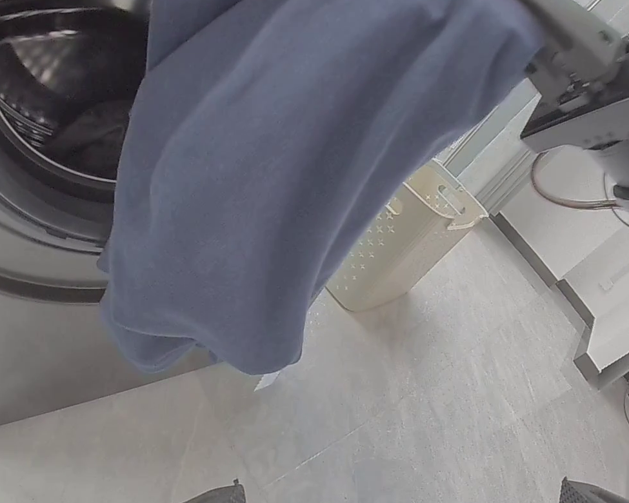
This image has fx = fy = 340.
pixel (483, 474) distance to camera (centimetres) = 61
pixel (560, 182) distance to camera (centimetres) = 195
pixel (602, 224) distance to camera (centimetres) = 176
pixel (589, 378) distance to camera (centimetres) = 129
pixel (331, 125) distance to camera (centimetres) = 13
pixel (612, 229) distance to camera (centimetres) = 172
